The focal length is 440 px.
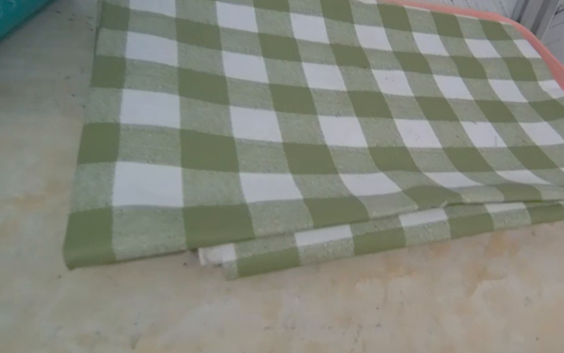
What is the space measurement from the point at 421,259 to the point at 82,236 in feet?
0.43

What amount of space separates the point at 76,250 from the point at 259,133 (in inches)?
3.56

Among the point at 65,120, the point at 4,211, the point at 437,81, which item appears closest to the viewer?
the point at 4,211

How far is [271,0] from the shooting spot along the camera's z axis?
1.058ft

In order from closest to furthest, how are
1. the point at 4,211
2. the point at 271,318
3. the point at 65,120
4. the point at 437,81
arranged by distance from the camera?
the point at 271,318 < the point at 4,211 < the point at 65,120 < the point at 437,81

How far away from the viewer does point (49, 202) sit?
0.669 ft

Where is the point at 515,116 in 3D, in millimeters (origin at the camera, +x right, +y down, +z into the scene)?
(158, -39, 274)

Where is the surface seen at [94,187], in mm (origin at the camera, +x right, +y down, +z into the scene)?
(-67, 5, 191)

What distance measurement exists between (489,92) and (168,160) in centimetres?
21.5

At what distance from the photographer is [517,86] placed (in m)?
0.30

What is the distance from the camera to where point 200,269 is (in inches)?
7.29

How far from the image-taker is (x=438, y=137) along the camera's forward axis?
24.8 cm

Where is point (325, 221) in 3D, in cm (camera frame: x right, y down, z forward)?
(1.9, 1.8, 18.3)

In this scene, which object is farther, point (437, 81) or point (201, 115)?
point (437, 81)

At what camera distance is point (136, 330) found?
168mm

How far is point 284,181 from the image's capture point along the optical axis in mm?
201

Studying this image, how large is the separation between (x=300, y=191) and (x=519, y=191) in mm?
109

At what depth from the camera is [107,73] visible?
243 mm

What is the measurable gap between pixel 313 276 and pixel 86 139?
0.11 meters

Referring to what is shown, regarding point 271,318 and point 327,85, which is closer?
point 271,318

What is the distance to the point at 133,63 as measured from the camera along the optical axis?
9.92 inches

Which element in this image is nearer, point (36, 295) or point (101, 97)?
point (36, 295)

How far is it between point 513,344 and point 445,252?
0.05 m
